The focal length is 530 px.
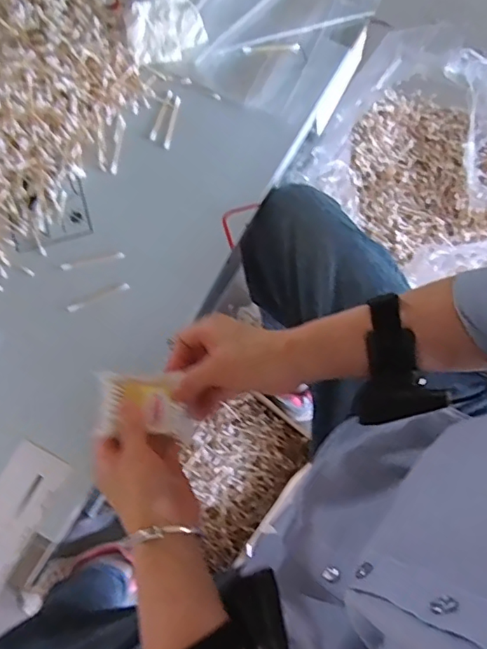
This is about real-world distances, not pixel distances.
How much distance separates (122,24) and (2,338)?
42.1 centimetres

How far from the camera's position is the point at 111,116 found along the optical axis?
638 millimetres

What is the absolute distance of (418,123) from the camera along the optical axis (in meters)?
1.034

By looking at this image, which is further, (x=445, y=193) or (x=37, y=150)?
(x=445, y=193)

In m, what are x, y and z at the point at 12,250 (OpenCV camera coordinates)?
(-0.265, -0.084, 0.600)

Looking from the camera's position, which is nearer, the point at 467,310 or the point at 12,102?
the point at 467,310

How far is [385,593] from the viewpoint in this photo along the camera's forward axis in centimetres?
27.4

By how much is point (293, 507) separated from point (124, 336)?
25.5 cm

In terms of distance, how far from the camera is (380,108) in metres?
0.993

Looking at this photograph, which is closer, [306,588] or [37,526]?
[306,588]

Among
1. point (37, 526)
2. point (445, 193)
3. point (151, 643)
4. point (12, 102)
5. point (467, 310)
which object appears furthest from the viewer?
point (445, 193)

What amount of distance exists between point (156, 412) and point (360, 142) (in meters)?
0.700

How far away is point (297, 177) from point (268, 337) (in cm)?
44.1

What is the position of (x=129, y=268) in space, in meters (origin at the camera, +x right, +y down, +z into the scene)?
(-0.131, -0.063, 0.602)

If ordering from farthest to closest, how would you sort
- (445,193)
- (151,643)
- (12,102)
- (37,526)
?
1. (445,193)
2. (12,102)
3. (37,526)
4. (151,643)

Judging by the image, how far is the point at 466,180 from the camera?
3.123ft

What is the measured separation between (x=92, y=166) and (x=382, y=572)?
1.749 feet

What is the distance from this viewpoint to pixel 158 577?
0.370 metres

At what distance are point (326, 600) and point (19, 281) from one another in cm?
44.9

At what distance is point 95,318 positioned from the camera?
23.18 inches

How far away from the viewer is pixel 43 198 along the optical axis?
61.1 centimetres

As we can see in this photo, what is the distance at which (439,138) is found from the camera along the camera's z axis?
102.3 cm

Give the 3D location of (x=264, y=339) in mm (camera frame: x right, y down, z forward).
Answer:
(16, 13, 430)
